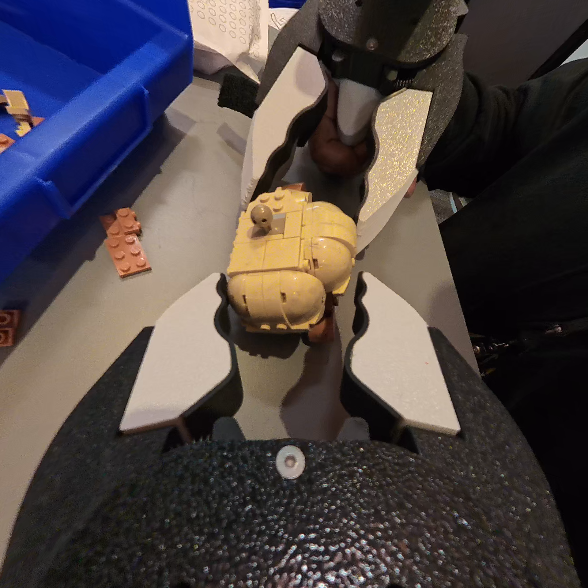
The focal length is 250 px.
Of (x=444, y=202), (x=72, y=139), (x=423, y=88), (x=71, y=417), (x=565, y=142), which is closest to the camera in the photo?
(x=71, y=417)

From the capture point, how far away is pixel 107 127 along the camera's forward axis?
0.119m

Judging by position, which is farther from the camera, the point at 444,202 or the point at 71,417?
the point at 444,202

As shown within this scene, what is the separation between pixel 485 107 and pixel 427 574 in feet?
1.249

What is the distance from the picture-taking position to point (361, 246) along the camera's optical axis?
5.56 inches

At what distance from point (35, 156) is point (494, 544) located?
0.173 meters

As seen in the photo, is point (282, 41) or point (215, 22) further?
point (215, 22)

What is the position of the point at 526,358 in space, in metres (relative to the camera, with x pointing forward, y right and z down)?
(0.200, 0.189, 0.052)

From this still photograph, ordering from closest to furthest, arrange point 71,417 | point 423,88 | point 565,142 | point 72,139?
1. point 71,417
2. point 72,139
3. point 423,88
4. point 565,142

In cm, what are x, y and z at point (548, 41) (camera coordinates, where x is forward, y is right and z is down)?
(45.9, 47.5, -47.0)

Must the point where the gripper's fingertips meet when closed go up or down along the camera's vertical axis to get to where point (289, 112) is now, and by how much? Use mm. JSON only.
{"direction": "up", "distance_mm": 92}

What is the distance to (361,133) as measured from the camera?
0.583 ft

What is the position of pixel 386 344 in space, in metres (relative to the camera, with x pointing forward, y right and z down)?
(0.082, 0.030, 0.017)

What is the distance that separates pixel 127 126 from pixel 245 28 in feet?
0.608

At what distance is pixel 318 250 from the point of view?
0.362ft

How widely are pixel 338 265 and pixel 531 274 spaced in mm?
199

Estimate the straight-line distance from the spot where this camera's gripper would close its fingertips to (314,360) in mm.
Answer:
61

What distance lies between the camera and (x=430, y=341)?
0.083 m

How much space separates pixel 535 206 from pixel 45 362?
1.165 ft

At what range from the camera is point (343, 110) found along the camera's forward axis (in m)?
0.168

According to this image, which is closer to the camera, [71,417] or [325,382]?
[71,417]

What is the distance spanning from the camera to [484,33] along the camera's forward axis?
19.96 inches

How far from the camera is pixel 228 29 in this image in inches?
8.54

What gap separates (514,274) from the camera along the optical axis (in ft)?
0.707

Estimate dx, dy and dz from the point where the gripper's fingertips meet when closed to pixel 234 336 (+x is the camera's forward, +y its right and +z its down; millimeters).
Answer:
(7, -35, 37)

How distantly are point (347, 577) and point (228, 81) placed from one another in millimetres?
248

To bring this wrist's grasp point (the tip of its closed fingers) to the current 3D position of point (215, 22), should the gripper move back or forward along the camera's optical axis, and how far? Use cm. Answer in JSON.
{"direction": "forward", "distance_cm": 6.8}
